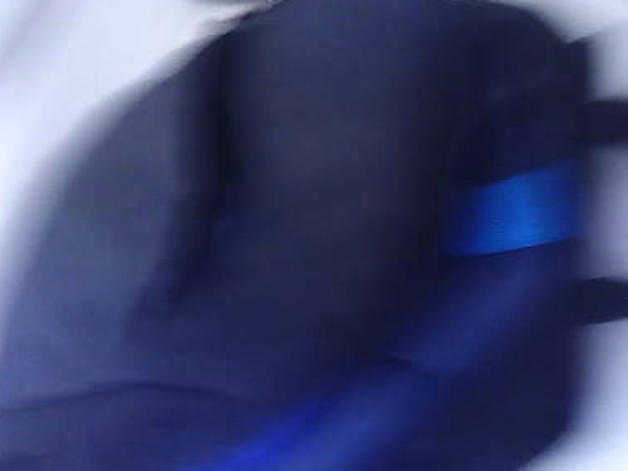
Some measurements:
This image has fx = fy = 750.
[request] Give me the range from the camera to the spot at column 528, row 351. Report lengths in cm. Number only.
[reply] 30.3
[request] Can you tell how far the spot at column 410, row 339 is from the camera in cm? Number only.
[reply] 30.2
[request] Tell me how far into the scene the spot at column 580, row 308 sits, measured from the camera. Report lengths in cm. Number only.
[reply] 31.9
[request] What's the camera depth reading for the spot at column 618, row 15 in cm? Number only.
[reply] 39.9
